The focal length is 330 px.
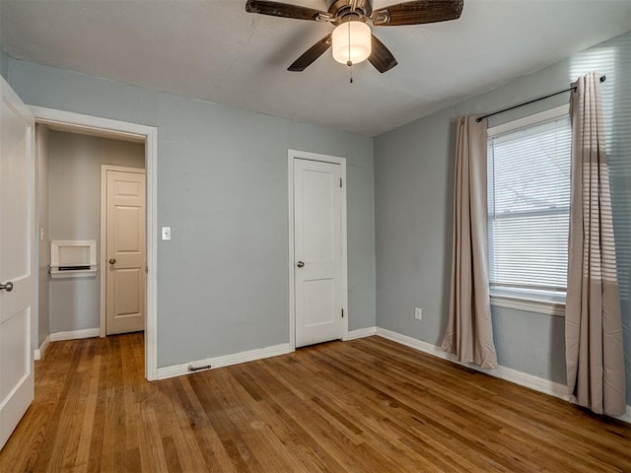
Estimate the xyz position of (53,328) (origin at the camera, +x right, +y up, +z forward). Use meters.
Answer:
(-3.09, -1.09, 3.89)

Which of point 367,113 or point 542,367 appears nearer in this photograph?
point 542,367

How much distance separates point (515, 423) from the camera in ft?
6.89

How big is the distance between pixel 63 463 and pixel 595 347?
3176mm

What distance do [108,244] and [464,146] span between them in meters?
4.28

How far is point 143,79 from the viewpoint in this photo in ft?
8.71

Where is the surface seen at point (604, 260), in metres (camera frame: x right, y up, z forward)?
(1.85, -0.15, 2.11)

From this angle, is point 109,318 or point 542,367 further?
point 109,318

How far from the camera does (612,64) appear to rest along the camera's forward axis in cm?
217

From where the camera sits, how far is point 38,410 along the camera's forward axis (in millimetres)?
2252

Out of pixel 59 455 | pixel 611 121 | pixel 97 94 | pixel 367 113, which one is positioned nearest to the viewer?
pixel 59 455

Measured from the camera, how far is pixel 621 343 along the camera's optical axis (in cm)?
206

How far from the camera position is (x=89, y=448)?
1.85 m

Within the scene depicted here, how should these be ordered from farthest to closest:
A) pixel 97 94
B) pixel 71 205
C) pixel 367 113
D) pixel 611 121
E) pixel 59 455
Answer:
pixel 71 205, pixel 367 113, pixel 97 94, pixel 611 121, pixel 59 455

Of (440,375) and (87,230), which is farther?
(87,230)

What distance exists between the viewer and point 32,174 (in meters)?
2.41

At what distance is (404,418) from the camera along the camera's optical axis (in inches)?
85.1

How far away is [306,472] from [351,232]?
2701 mm

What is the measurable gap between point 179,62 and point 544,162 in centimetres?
285

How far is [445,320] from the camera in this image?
3.27 metres

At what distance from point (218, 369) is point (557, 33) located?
3624mm

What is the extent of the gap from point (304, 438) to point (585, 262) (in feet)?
6.96

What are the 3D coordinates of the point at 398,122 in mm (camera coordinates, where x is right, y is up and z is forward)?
(929, 1270, 3678)
